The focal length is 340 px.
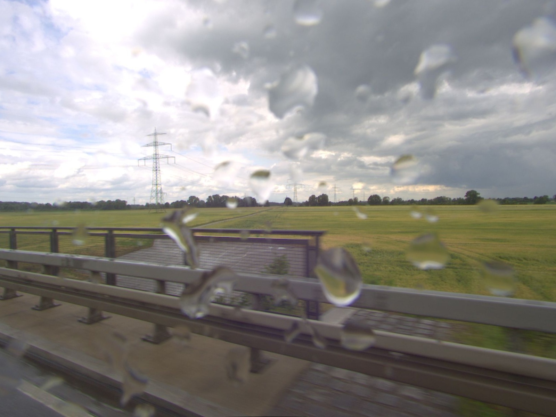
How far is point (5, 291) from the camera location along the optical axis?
6.28 metres

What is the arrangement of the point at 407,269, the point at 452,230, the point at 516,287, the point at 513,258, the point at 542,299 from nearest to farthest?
the point at 542,299
the point at 516,287
the point at 407,269
the point at 513,258
the point at 452,230

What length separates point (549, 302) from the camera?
18.0 m

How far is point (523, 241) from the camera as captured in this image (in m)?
44.2

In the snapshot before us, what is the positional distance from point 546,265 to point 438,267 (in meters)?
9.09

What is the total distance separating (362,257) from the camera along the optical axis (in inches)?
1280

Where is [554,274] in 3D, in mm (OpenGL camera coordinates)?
(19579, -4506, -24884)

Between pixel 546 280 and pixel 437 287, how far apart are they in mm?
7740

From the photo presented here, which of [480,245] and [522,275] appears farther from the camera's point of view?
[480,245]

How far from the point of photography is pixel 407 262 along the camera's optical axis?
3036 centimetres

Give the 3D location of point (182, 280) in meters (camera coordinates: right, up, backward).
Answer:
(-8.25, -5.98, -29.10)

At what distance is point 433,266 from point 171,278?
22.0m

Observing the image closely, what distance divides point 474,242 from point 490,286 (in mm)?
26606

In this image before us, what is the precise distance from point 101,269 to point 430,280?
22627mm

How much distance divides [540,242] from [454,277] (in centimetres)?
2882

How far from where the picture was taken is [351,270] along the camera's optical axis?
86.0ft

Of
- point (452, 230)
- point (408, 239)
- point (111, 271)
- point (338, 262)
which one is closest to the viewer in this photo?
point (111, 271)

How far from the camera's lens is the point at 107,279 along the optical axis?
19.7 ft

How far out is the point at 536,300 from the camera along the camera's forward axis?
18278 mm

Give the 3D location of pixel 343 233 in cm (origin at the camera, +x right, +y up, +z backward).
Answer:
(1132, -423, -5979)

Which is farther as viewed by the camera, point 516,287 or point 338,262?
point 338,262

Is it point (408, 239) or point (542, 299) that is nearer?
point (542, 299)

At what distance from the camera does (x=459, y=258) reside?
3128 centimetres
